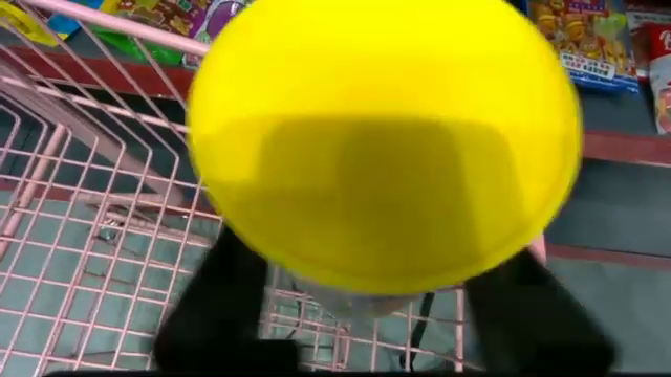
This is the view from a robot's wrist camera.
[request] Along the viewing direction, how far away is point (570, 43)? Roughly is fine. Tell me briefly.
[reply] Estimated at 440 millimeters.
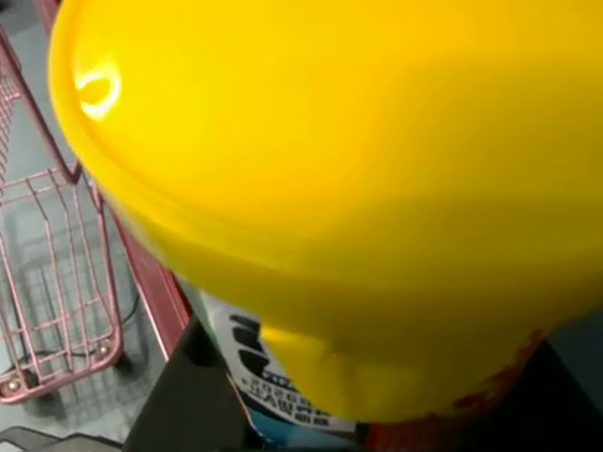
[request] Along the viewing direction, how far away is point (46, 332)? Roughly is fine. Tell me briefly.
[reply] Estimated at 1216 millimeters.
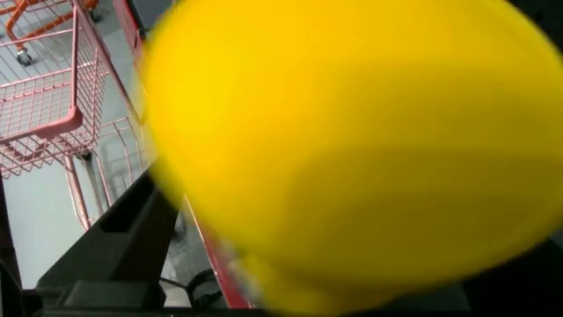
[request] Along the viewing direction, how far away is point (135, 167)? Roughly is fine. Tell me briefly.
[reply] Estimated at 1301 millimeters.
